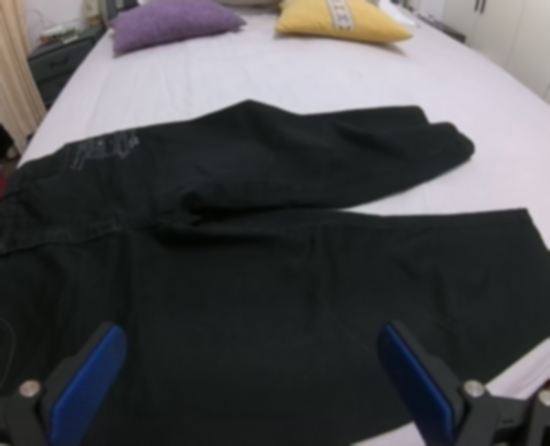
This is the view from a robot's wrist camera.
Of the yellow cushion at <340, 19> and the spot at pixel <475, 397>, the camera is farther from the yellow cushion at <340, 19>.
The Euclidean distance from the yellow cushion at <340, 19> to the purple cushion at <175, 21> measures 399 millimetres.
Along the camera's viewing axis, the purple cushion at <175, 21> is 601 millimetres out.
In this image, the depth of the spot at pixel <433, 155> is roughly 350 millimetres.
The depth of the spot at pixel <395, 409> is 174 millimetres.
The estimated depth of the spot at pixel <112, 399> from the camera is 165 millimetres.
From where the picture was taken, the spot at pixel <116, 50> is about 583 millimetres away.
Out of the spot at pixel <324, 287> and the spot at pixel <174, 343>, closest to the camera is the spot at pixel <174, 343>.
